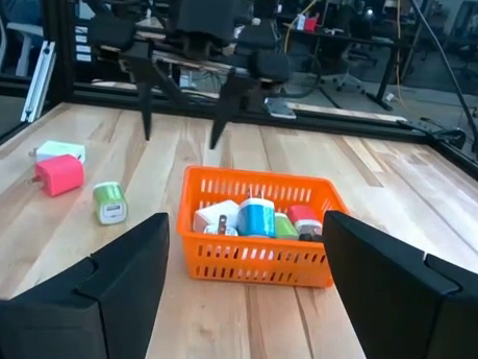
Lining my fingers up with the red block-shaped adapter seen at (60,173) takes a sideways move of 184 millimetres left.
In the wrist camera frame, the gripper points at the orange basket seen at (241,259) by going down.
